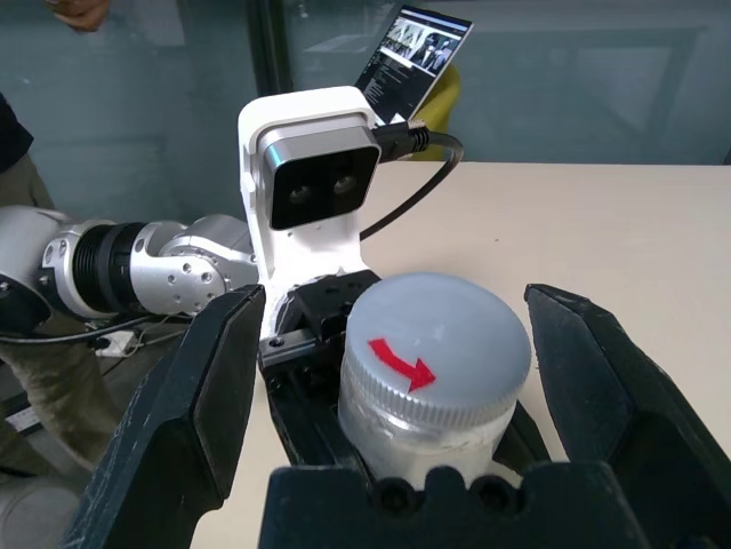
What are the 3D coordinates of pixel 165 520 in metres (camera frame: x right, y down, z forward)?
(-0.032, 0.041, 0.074)

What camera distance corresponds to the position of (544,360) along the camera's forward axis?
111mm

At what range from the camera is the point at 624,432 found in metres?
0.077

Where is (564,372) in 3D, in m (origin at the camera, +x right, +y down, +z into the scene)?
(0.046, 0.022, 0.100)

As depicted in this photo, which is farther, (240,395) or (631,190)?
(631,190)

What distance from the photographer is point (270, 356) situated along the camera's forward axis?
0.172m

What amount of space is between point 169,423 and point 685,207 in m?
0.611

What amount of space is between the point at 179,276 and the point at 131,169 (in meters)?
0.964

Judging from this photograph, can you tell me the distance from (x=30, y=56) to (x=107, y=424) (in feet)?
2.504

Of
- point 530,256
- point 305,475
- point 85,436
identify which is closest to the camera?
point 305,475

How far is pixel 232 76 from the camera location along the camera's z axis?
3.017 ft

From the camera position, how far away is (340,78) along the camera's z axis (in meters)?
0.890

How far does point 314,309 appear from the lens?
0.185 metres

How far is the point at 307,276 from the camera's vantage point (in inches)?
8.25

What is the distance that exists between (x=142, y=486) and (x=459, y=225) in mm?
460

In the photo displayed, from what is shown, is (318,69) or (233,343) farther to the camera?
(318,69)

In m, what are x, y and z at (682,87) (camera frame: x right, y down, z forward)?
(0.619, -0.356, 0.857)

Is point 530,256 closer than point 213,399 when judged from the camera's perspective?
No

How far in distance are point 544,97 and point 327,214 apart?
2.774ft

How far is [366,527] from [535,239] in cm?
45.8

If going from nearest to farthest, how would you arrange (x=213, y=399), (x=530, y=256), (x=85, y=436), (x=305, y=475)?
(x=305, y=475) → (x=213, y=399) → (x=530, y=256) → (x=85, y=436)

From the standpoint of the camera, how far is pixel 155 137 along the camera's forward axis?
1.015 metres

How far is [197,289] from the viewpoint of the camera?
0.808 ft
